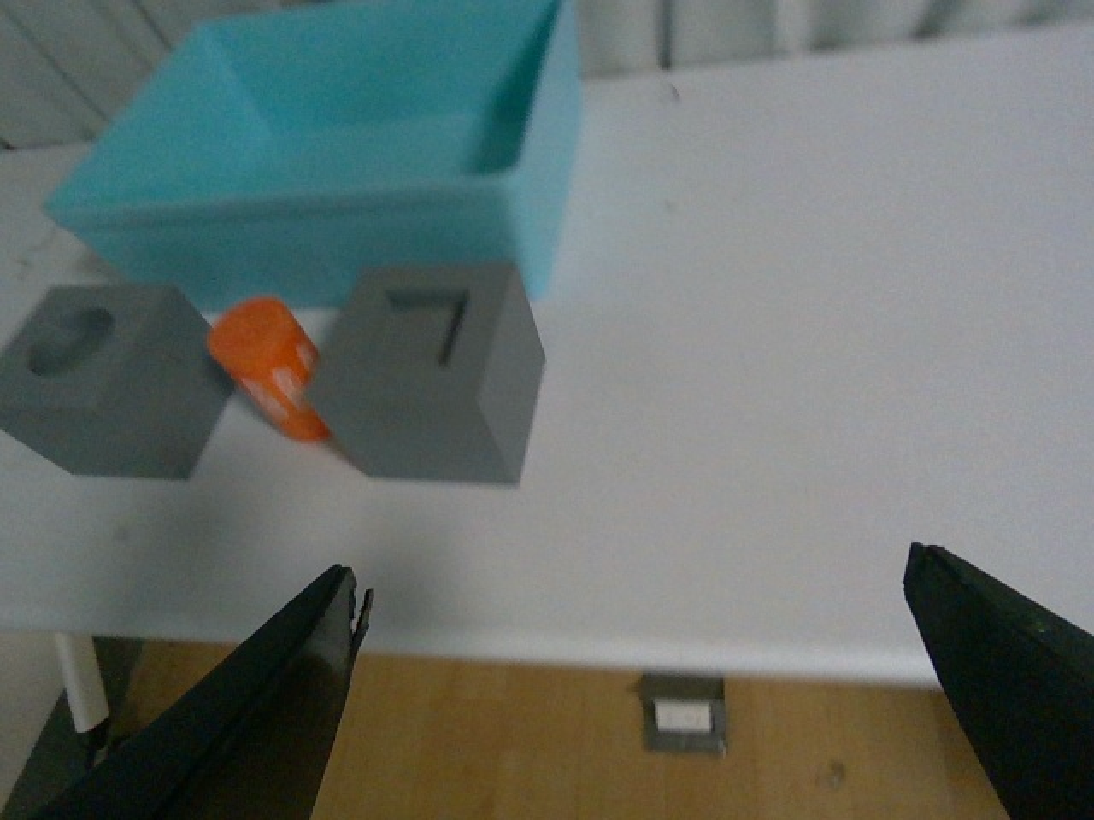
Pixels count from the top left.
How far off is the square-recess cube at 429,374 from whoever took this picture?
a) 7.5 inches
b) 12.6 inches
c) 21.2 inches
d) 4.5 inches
b) 12.6 inches

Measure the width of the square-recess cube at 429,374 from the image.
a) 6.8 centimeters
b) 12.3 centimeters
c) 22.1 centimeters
b) 12.3 centimeters

